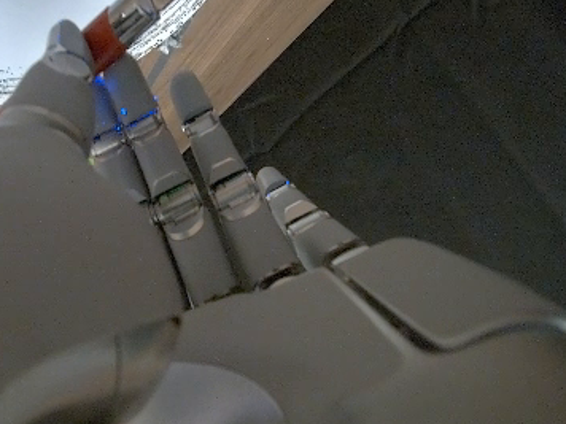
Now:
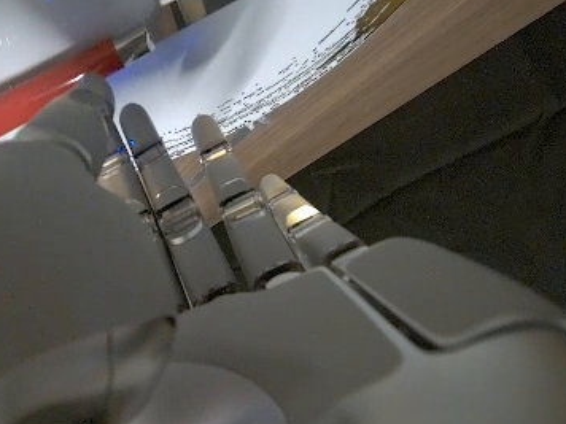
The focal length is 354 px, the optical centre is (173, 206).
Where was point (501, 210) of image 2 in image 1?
[378, 111]
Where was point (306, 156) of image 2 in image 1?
[227, 91]
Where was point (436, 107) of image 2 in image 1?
[325, 32]
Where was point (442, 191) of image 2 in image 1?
[337, 104]
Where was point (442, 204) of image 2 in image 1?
[338, 115]
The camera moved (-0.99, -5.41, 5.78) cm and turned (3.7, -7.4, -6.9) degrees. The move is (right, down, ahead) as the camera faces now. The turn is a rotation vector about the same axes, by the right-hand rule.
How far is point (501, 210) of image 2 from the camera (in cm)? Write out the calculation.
Same point in image 1: (378, 111)
Lens distortion: small, but non-square pixels can throw off triangulation
Depth ~ 38.5 cm
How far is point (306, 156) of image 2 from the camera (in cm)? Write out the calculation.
Same point in image 1: (227, 91)
Lens distortion: small, but non-square pixels can throw off triangulation
Depth ~ 51.5 cm
